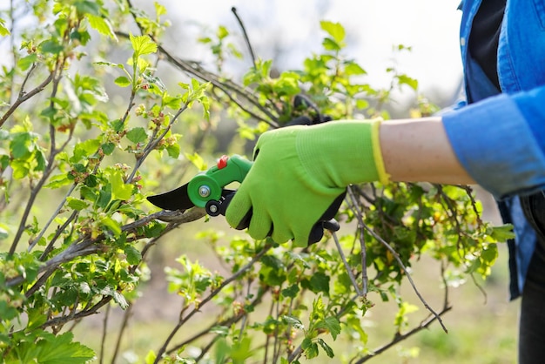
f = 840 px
At what distance from the camera does the green gardening glove appear?

82.5 cm.

At what distance from the camera does the pruning shears near <231, 173> appear?

92.2 cm.

At what distance from the camera does the thin twig near <406, 273> appear?

99.3 cm.

At what distance from the camera does the point at <398, 243> appear?

111.0 cm.

At what distance from the camera does the point at <177, 197> appear?

90.9 cm.

